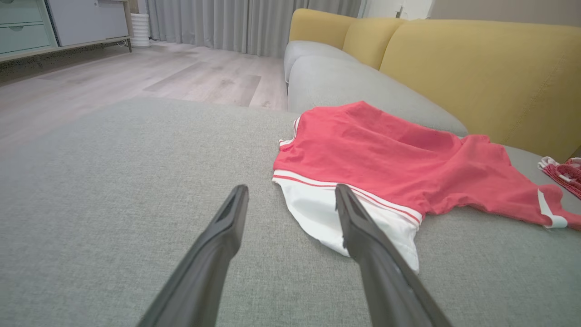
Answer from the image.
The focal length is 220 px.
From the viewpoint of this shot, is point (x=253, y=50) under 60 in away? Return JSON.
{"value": false}
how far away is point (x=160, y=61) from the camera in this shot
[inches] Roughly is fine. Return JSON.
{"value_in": 87}
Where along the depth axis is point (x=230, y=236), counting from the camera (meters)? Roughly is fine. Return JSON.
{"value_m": 0.08}
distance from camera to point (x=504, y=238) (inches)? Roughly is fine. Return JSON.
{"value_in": 9}
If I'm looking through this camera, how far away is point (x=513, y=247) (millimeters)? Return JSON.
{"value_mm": 223}
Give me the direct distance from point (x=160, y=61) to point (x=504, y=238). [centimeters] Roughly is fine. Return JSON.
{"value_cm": 278}
